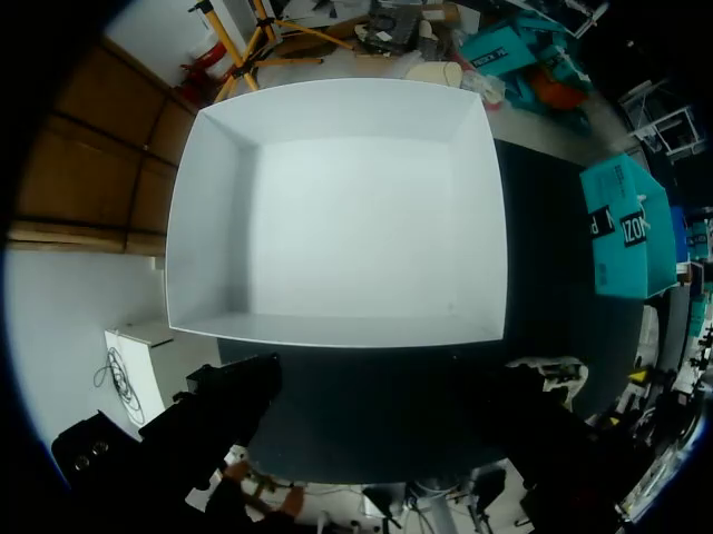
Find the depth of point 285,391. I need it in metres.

0.345 m

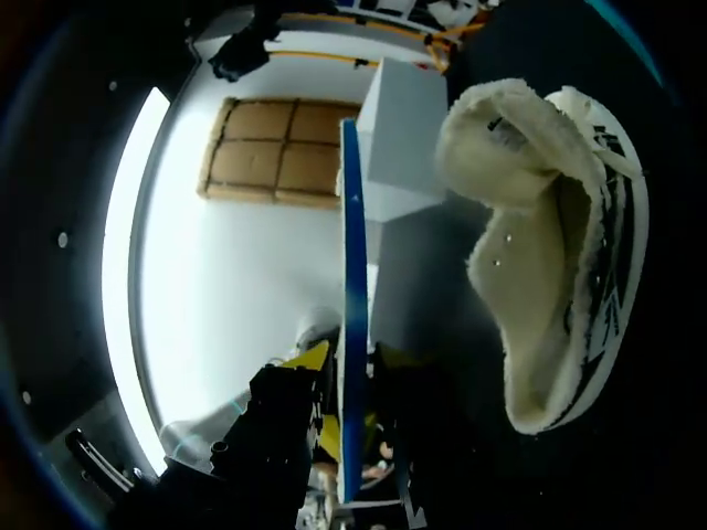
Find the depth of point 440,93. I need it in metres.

0.353 m

